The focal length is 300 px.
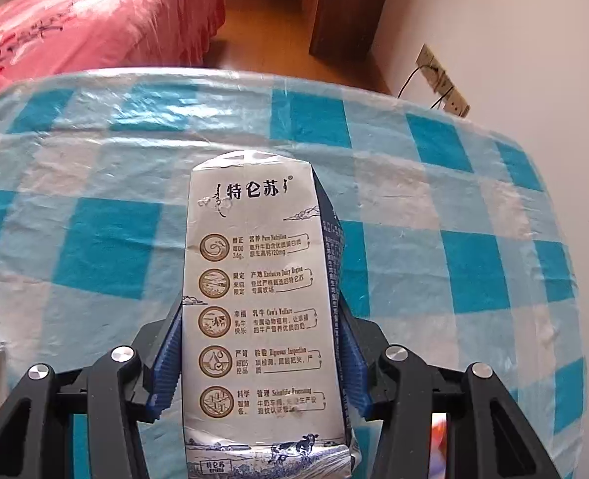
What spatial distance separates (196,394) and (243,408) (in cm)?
1.6

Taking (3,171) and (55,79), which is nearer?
(3,171)

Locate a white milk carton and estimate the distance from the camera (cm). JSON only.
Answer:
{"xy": [260, 316], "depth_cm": 9.7}

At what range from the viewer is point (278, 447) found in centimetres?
7.8

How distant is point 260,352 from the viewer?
0.09 metres

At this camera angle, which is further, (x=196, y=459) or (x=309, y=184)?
(x=309, y=184)

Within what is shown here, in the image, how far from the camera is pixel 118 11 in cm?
45.4

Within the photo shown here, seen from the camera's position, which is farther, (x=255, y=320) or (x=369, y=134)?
(x=369, y=134)

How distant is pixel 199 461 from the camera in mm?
74

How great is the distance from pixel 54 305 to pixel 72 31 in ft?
2.13

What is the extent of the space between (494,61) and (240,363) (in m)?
0.81

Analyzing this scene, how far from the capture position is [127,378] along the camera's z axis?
0.219ft

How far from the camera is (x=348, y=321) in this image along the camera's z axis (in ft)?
0.33

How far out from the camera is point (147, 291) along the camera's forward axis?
133mm

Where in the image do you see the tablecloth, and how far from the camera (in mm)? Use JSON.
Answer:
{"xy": [485, 243], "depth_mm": 186}

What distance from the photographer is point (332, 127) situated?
204 mm

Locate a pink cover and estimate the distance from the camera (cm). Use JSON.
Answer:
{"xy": [92, 16], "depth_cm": 43.1}

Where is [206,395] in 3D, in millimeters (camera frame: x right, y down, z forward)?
(-27, 51, 85)

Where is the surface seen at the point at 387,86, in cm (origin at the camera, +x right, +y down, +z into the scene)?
(41.7, -64.0, 113.5)

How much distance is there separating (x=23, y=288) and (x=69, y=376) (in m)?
0.10
